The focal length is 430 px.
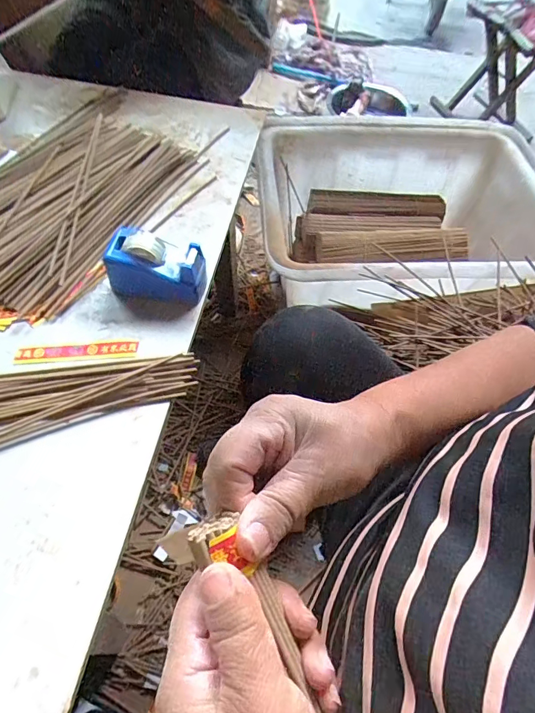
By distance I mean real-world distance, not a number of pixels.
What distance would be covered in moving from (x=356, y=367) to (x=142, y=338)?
0.23 meters

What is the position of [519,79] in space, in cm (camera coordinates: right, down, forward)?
(76.0, -83.7, 128.6)

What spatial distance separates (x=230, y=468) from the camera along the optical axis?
7.63 inches

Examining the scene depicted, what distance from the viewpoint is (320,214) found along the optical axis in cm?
93.1

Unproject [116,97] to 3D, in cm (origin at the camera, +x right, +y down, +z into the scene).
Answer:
(-24.7, -42.3, 69.6)

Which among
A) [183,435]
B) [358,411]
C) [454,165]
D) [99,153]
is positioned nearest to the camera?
[358,411]

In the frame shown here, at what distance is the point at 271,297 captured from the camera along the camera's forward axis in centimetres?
103.2

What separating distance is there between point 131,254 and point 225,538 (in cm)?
33.7

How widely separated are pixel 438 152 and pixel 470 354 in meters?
0.80

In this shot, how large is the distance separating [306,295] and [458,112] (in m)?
1.21

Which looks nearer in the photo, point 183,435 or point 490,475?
point 490,475

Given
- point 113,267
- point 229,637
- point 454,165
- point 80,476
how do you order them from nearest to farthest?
point 229,637 → point 80,476 → point 113,267 → point 454,165

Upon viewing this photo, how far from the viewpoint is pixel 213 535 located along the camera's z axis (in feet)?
0.59

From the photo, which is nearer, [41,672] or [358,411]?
[358,411]

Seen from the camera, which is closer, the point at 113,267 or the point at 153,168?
the point at 113,267

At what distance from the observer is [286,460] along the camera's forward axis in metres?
0.21

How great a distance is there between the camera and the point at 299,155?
3.080ft

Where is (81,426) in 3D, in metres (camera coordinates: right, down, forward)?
(-0.168, 0.063, 0.384)

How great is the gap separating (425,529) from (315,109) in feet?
5.26

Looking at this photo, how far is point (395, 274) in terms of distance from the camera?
677mm

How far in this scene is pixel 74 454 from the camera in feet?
1.22

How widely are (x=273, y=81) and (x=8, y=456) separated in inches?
65.75

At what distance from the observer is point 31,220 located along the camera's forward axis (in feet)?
1.60
